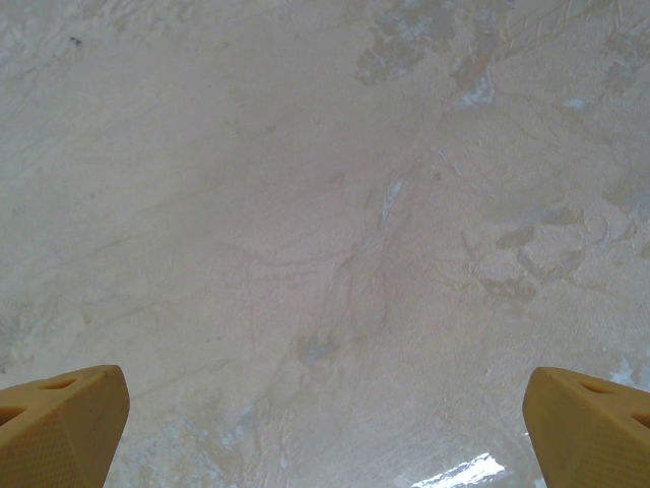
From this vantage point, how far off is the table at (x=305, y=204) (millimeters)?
224 millimetres
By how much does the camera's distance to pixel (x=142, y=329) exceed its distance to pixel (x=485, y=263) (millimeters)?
36 millimetres
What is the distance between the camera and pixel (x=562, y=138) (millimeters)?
199 millimetres
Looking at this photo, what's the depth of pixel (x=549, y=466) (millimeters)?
85 millimetres
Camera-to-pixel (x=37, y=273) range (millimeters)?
256 millimetres
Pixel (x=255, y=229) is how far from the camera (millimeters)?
228 millimetres
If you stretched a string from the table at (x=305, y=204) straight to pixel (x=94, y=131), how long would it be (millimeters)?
150 millimetres
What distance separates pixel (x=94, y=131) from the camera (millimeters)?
256 millimetres
